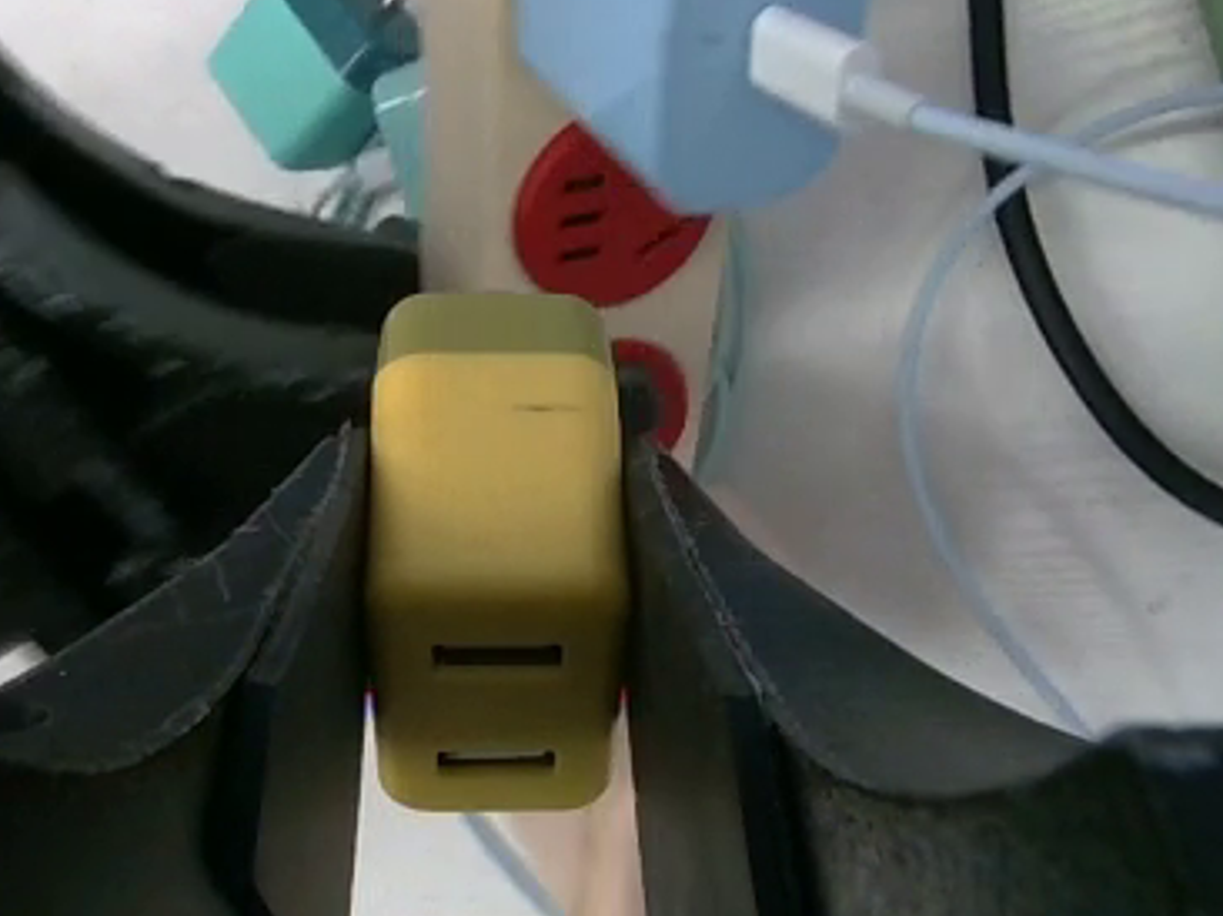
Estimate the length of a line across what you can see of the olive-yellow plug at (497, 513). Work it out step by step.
Actual size ≈ 5.4 cm
Opposite edges: (497, 295), (497, 810)
Apparent size = 810 - 295 = 515 px
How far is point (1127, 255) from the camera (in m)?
0.262
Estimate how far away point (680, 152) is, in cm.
15.5
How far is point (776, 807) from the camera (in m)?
0.061
